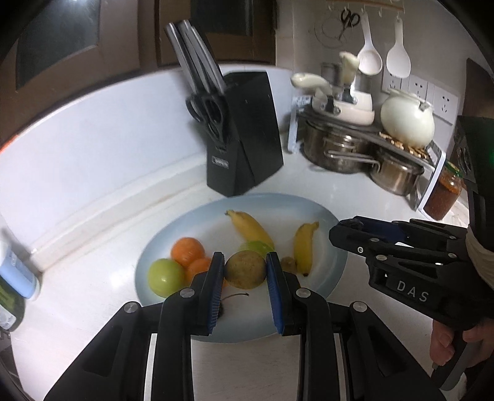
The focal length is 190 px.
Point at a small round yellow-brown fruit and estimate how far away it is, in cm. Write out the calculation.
Pixel: (246, 267)
Endpoints: (245, 250), (245, 289)
Size in the image = 289 - 250 = 39 px
True size ≈ 2.4 cm
Distance from the camera = focal length · true size / size in the image = 190 · 2.4 / 39 = 11.7 cm
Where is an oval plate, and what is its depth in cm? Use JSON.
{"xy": [246, 319], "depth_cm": 19.0}
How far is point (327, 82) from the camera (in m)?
0.29
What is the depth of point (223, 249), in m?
0.27
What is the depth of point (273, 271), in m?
0.10
